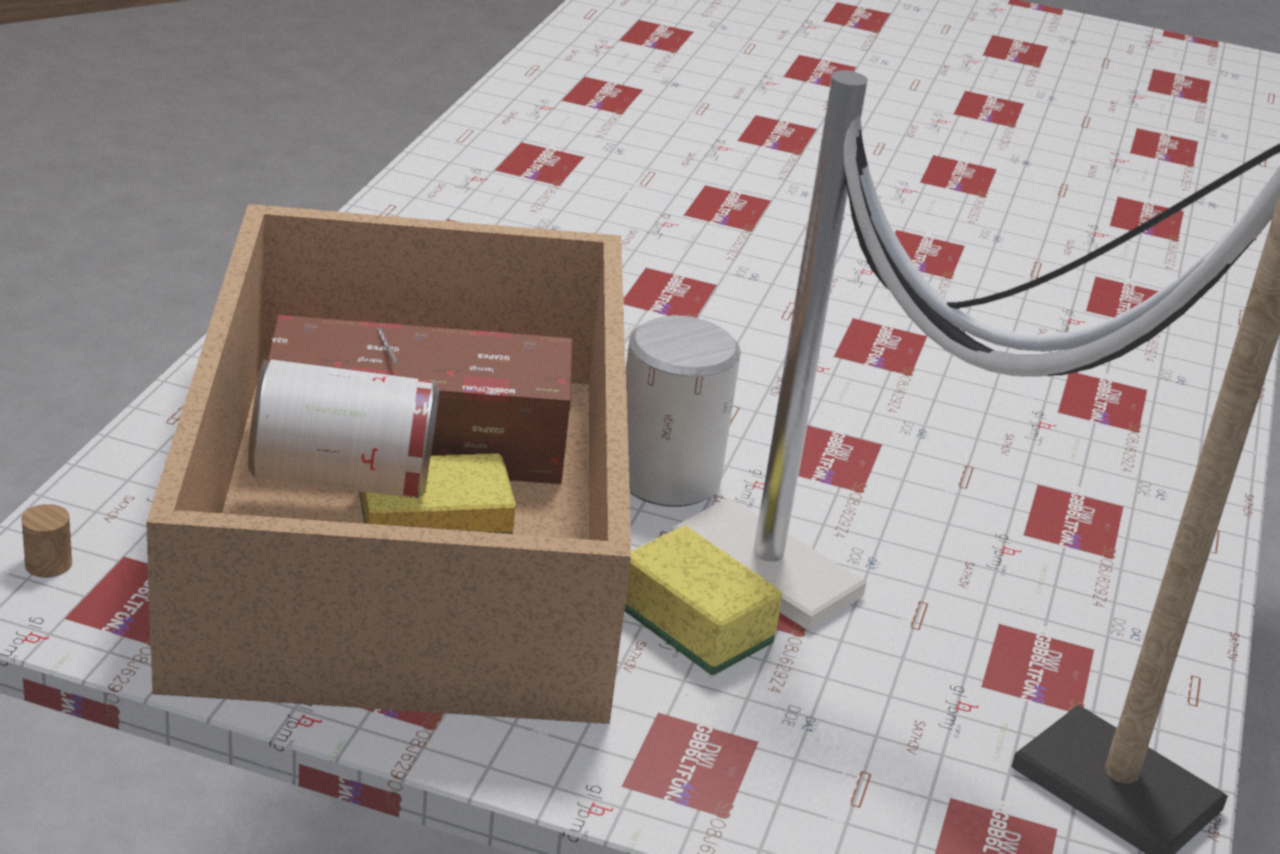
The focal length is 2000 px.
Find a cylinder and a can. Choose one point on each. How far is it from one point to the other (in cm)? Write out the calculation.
Cylinder: pixel (47, 540), depth ≈ 119.3 cm
Can: pixel (679, 408), depth ≈ 129.3 cm
Difference in the image plane ≈ 38.8 cm
Depth difference = 129.3 − 119.3 = 10.0 cm
Straight-line distance = √(difference in the image plane² + depth difference²) = √(38.8² + 10.0²) = 40.1 cm
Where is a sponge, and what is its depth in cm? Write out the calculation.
Pixel: (701, 600)
Opposite edges: (669, 644), (730, 556)
Apparent size = √((730 − 669)² + (644 − 556)²) = 107 px
Physical size ≈ 6.6 cm
Distance from the camera = focal length × physical size / apparent size = 2000 × 6.6 / 107 = 123.4 cm
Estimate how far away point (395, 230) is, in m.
1.39
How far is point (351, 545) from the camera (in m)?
1.08
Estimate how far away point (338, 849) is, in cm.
233.9
